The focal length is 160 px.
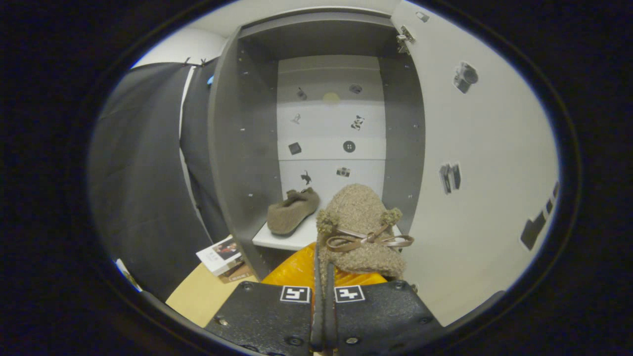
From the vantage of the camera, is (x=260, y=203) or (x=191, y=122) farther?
(x=191, y=122)

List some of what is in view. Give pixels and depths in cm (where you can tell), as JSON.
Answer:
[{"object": "booklets", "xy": [222, 257], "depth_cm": 48.2}, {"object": "shoe cabinet", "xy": [232, 148], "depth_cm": 27.4}, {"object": "shiny metal hinge", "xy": [404, 38]}, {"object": "tabletop", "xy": [198, 296]}, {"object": "cabinet shelf", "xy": [296, 237], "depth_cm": 35.3}]

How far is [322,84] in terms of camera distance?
1.424 feet

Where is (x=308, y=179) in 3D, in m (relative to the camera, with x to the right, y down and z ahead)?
(-0.043, -0.019, 0.529)

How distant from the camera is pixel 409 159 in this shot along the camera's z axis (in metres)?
0.298

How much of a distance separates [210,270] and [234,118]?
0.576 metres

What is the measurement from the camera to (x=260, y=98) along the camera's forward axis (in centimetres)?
35.7

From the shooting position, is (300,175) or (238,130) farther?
(300,175)

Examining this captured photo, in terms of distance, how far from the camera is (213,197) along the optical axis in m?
0.796

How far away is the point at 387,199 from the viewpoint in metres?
0.452

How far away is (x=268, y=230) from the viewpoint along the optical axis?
37.4 cm

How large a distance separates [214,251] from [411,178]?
738mm

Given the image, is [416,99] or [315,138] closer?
[416,99]

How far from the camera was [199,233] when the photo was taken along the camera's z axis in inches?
31.74

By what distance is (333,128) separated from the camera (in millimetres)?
475

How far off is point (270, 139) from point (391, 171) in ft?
1.194

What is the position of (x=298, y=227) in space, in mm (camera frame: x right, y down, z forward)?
(-58, 125, 398)

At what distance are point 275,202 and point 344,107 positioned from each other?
406 mm
